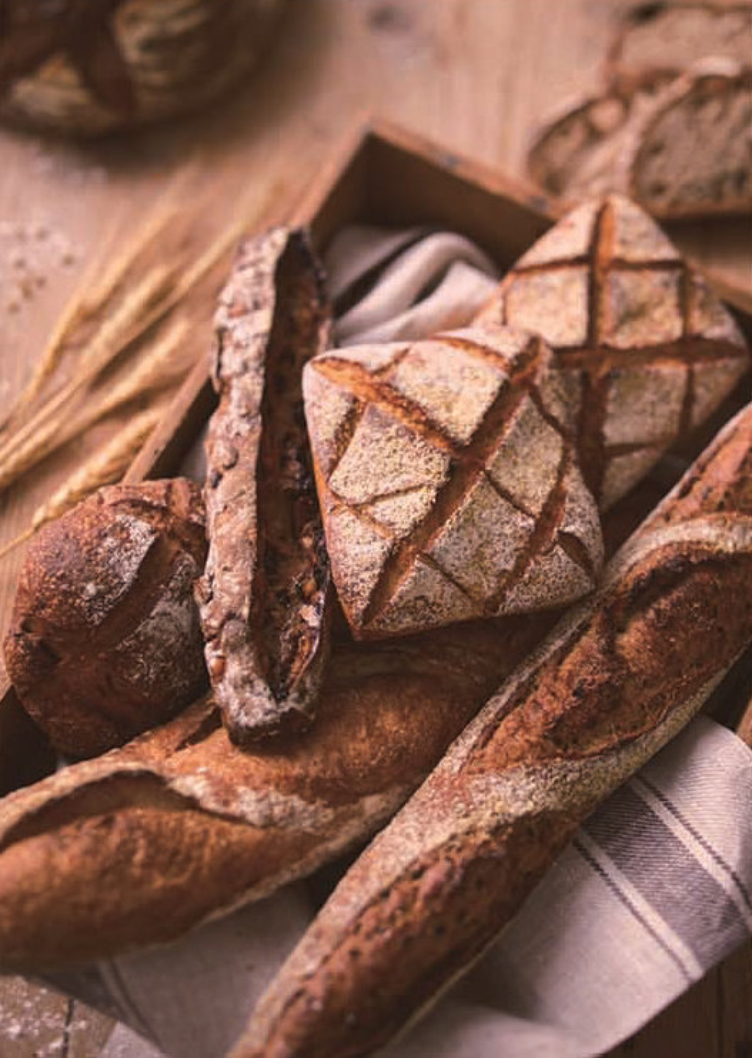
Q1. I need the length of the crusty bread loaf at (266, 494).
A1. approx. 21.9 centimetres

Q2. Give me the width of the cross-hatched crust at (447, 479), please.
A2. approx. 12.1 centimetres

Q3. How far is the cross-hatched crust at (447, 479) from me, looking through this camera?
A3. approx. 74.2 centimetres

